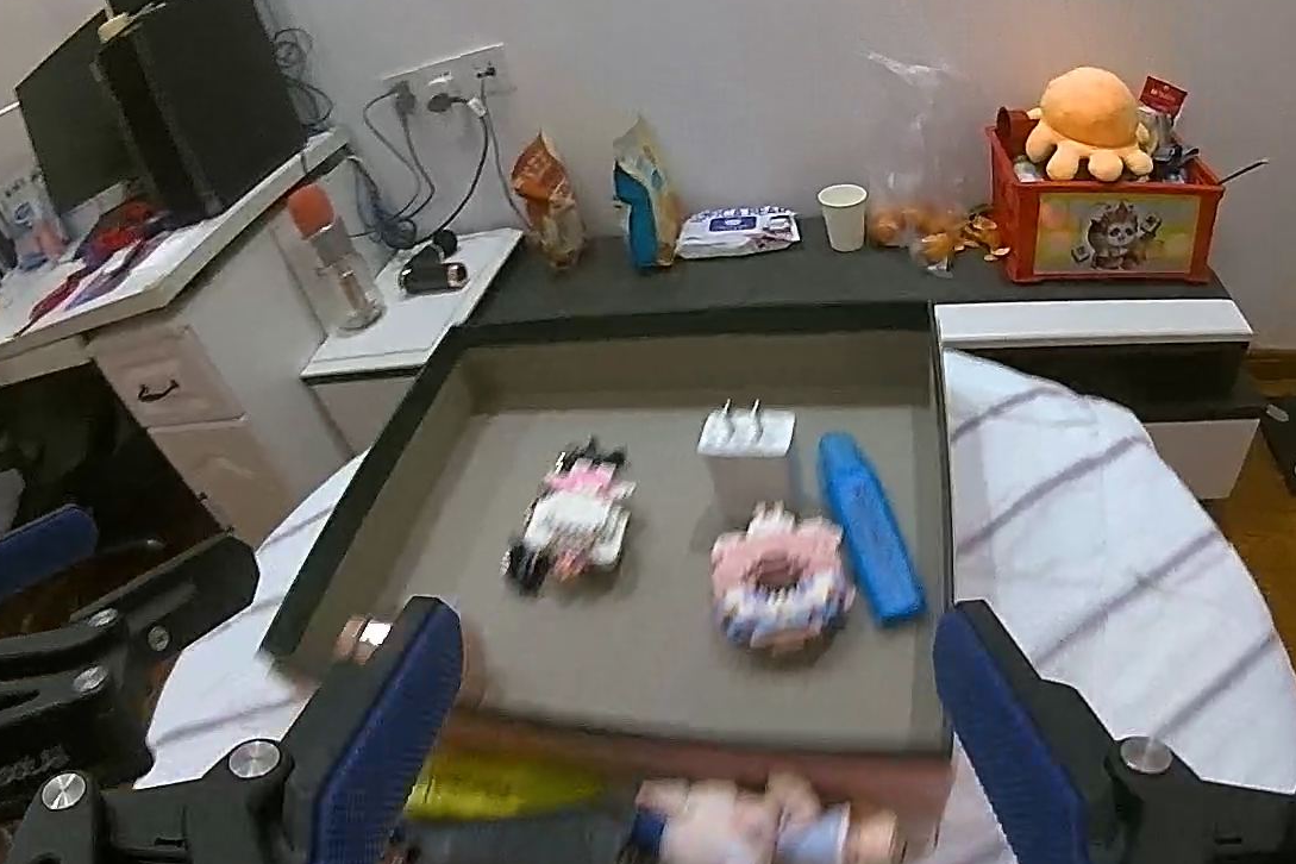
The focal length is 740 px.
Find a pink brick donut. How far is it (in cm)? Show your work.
Position in the image: (781, 593)
Edges: (711, 589), (849, 569)
Apparent span = sqrt((849 - 711)**2 + (589 - 569)**2) = 139 px
Real span ~ 5.6 cm
Depth = focal length * real span / apparent span = 740 * 5.6 / 139 = 29.8 cm
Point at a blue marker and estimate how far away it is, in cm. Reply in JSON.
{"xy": [870, 527], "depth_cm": 31.1}
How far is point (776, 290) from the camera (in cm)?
106.0
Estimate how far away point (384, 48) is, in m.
1.11
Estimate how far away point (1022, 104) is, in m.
1.00
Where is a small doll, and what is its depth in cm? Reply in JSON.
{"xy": [769, 831], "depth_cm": 20.6}
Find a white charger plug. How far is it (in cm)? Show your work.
Position in the image: (747, 456)
Edges: (745, 408), (747, 515)
Apparent span = sqrt((747 - 745)**2 + (515 - 408)**2) = 107 px
Real span ~ 4.9 cm
Depth = focal length * real span / apparent span = 740 * 4.9 / 107 = 33.9 cm
